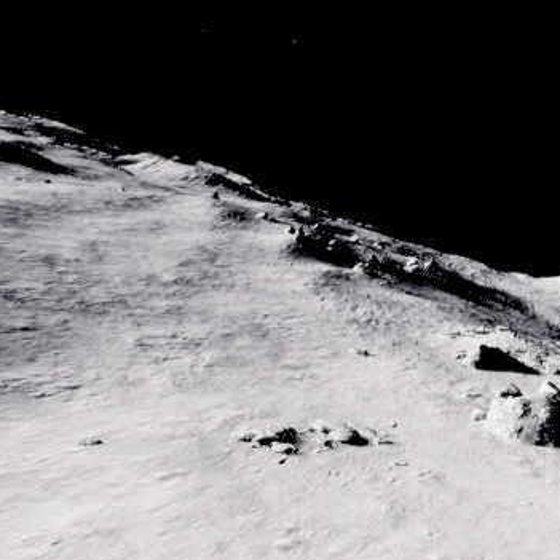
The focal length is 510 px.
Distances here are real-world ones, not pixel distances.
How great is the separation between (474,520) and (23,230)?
72.6m

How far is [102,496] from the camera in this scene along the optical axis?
15.3m

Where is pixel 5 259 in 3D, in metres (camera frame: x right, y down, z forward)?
(-29.21, -1.97, 53.06)

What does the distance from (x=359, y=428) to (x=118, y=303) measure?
104 feet

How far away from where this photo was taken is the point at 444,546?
13.3m

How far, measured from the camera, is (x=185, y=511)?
580 inches

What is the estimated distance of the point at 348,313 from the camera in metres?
63.2

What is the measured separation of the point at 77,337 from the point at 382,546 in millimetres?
29110

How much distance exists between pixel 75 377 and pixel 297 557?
2065 centimetres

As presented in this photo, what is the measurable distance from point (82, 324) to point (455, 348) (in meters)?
35.6

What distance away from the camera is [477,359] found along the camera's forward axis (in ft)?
149

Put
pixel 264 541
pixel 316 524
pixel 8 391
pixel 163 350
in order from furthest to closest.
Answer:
pixel 163 350 → pixel 8 391 → pixel 316 524 → pixel 264 541

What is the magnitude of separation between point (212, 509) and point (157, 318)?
3408 centimetres

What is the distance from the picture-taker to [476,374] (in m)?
43.9

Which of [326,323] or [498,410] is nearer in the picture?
[498,410]

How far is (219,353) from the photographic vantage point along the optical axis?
4091 cm

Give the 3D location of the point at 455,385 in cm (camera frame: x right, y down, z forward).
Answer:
(1320, 819, 3886)

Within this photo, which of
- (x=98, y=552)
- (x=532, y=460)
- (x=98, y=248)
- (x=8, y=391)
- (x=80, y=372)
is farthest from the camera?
(x=98, y=248)

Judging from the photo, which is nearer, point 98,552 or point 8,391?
point 98,552

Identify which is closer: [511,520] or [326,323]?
[511,520]

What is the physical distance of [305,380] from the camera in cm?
3497

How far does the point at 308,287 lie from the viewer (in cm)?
7373

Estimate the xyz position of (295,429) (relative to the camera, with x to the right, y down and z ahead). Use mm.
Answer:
(716, 7198, 23648)
